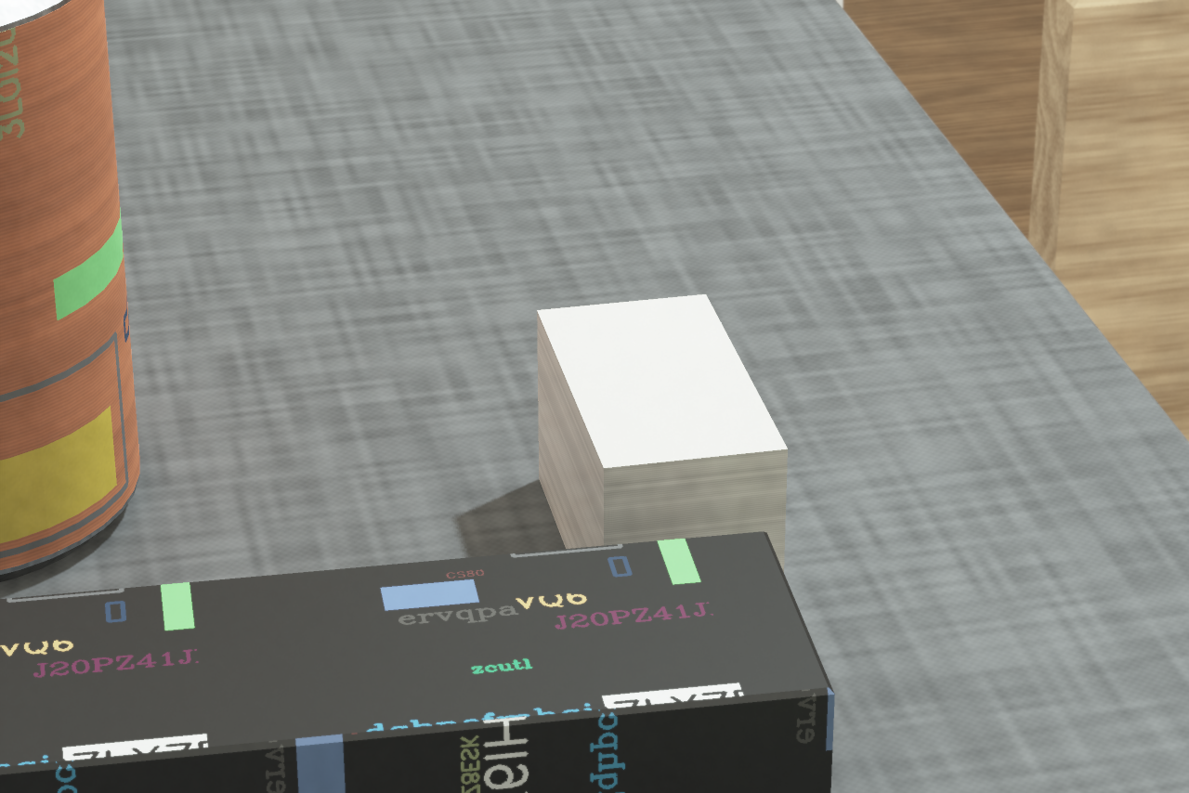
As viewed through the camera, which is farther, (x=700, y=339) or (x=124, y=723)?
(x=700, y=339)

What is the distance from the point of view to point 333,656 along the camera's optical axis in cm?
49.3

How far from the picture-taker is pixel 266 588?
510mm

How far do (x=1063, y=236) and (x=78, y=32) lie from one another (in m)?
1.499

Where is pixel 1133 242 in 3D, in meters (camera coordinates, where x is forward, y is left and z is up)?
(2.014, -0.334, 0.095)

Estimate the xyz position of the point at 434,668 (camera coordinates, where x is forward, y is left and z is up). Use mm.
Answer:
(490, 24, -41)

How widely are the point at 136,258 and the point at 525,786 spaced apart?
0.814 feet

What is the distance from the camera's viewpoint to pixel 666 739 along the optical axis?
48.4 centimetres

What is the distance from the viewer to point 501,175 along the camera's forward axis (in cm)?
73.5

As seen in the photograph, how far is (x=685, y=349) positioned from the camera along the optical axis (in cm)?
58.4

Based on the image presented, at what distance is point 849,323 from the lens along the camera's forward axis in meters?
0.671

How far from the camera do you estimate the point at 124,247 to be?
0.703 metres

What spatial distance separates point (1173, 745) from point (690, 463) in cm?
9.3

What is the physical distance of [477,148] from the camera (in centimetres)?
74.9

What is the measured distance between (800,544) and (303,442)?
0.101 metres

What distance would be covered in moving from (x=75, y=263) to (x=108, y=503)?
0.050 m

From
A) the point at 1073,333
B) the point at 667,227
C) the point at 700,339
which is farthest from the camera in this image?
the point at 667,227

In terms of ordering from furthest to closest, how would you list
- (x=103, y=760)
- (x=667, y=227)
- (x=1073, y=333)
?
(x=667, y=227) > (x=1073, y=333) > (x=103, y=760)

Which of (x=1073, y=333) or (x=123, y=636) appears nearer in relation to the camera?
(x=123, y=636)

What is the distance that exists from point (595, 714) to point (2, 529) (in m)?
0.142

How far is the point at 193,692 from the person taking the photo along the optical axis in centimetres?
48.4

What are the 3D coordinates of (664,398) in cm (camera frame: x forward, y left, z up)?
(56.8, -1.2, 0.0)
